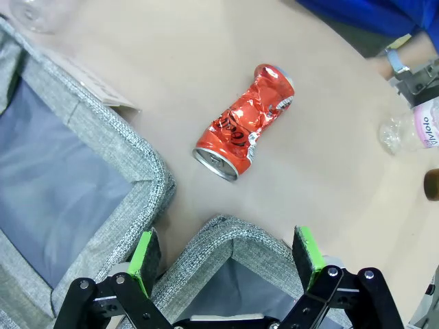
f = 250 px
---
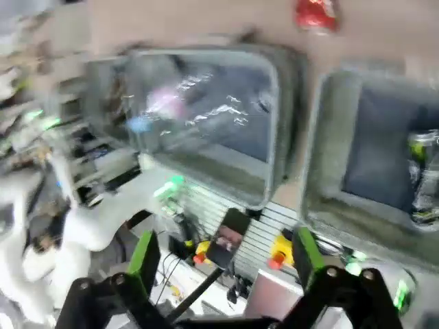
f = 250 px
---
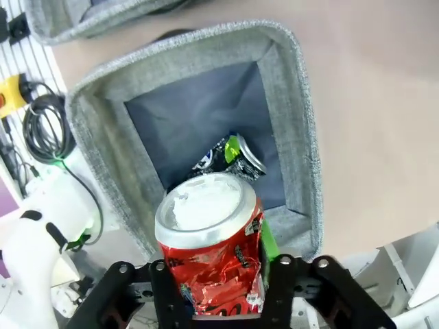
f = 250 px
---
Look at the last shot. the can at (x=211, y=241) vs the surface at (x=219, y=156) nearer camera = The can at (x=211, y=241).
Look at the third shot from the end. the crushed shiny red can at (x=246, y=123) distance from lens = 24.3 centimeters.
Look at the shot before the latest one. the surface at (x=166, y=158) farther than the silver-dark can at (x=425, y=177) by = 25.1 centimeters.
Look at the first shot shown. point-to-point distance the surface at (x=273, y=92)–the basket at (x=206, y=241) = 16.7 centimeters.
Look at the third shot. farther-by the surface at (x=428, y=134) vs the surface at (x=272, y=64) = 4.6 centimeters.
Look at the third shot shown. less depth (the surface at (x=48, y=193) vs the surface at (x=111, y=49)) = The surface at (x=111, y=49).
